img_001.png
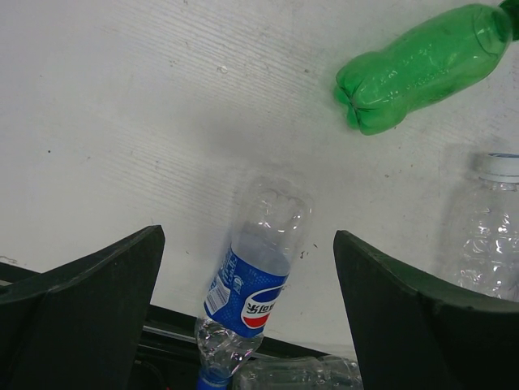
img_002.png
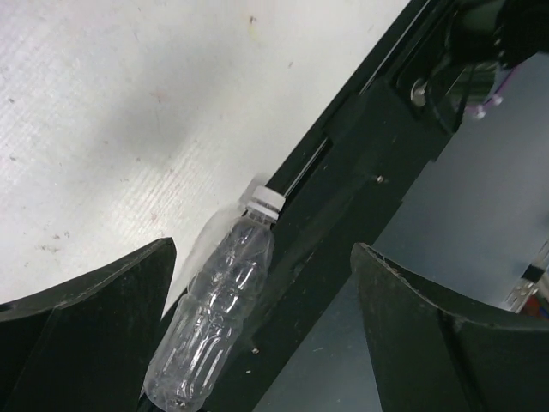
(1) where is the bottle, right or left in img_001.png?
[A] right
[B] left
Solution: [A]
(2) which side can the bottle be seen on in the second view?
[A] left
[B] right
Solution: [A]
